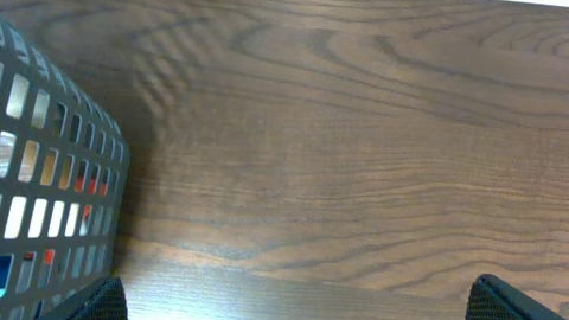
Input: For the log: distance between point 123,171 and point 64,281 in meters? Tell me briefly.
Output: They're about 0.140 metres apart.
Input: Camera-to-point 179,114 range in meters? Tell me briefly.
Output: Roughly 0.454 metres from the viewpoint.
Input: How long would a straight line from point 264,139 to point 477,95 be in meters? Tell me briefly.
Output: Around 0.250 metres.
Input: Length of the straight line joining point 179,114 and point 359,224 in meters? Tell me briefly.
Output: It comes to 0.241 metres.
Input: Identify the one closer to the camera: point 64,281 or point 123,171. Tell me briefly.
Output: Point 64,281 is in front.
